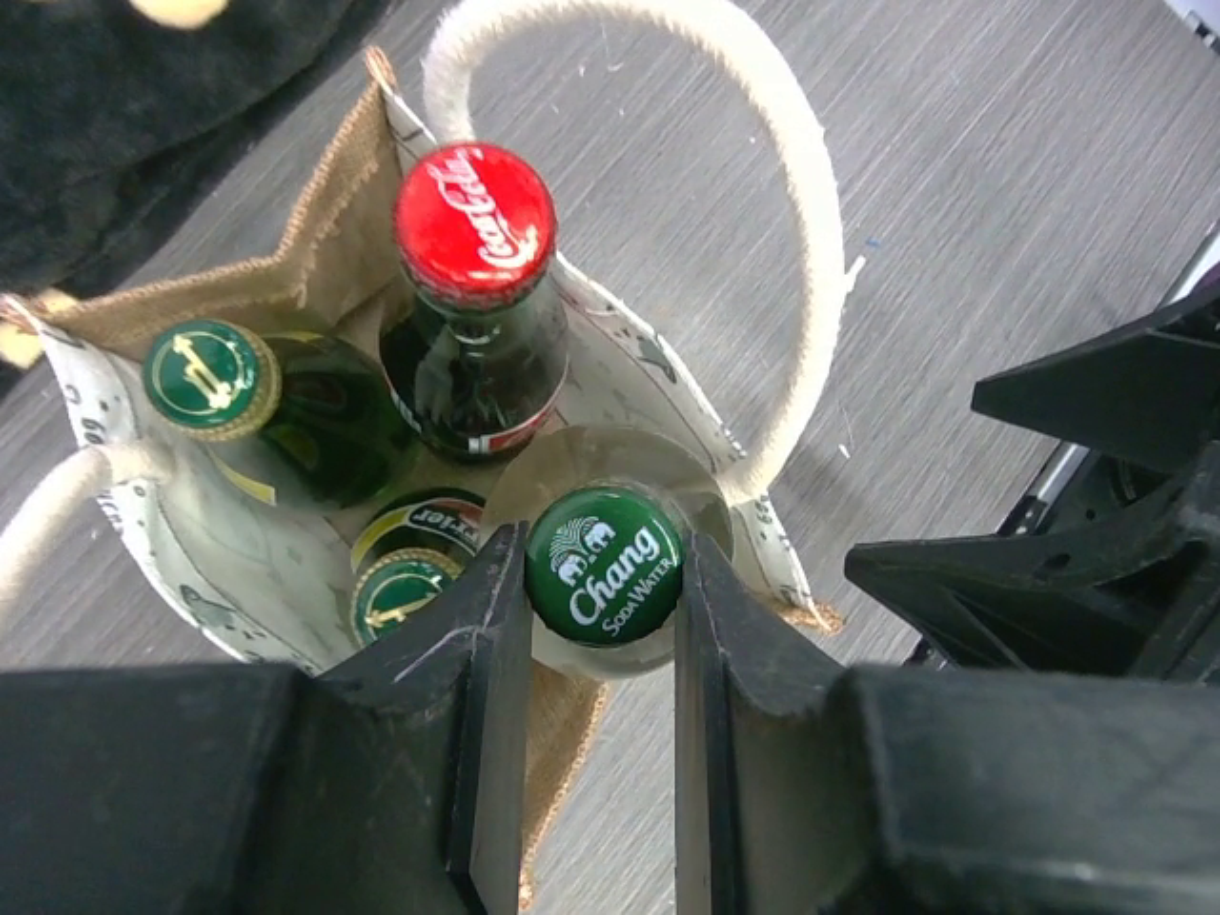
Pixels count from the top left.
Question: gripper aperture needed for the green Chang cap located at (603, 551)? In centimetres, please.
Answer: Roughly 2.6 centimetres.

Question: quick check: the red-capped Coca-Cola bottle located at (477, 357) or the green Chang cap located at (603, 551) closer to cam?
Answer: The green Chang cap is the nearer one.

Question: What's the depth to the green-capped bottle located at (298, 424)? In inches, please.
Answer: It's about 8.6 inches away.

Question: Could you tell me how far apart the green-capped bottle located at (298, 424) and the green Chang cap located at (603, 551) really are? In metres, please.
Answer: Around 0.133 metres.

